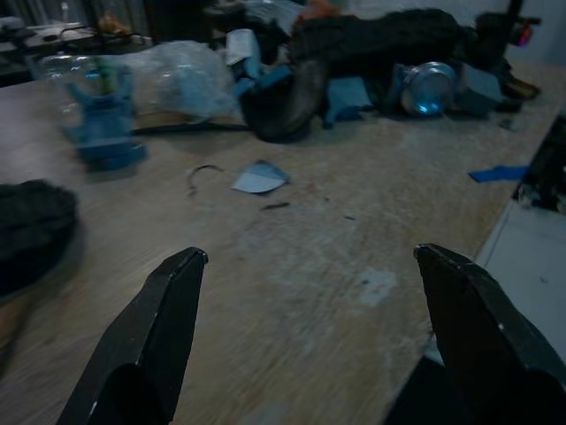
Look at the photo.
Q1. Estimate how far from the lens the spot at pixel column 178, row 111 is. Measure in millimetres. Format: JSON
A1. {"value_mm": 418}

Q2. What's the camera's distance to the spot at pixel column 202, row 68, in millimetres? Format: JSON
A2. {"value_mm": 422}

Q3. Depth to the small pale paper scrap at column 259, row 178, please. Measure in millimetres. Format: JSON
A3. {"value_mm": 343}

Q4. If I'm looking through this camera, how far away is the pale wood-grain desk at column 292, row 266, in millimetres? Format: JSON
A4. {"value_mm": 249}

